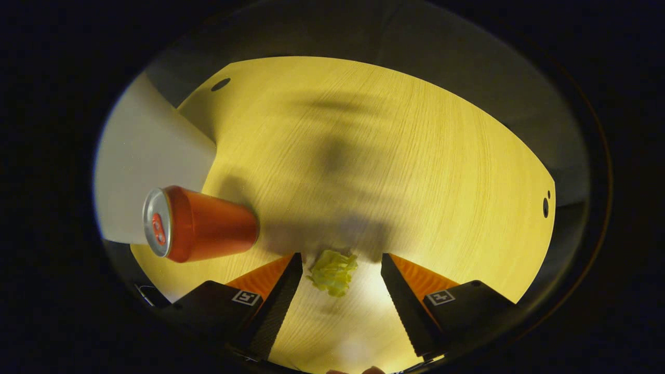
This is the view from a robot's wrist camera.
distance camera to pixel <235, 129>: 19.7 cm
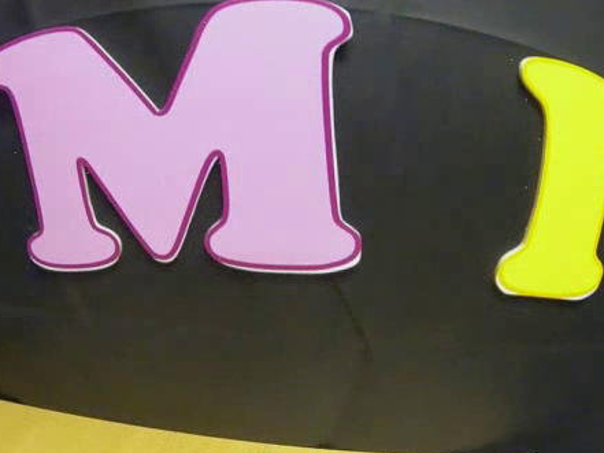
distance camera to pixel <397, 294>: 43.2 cm
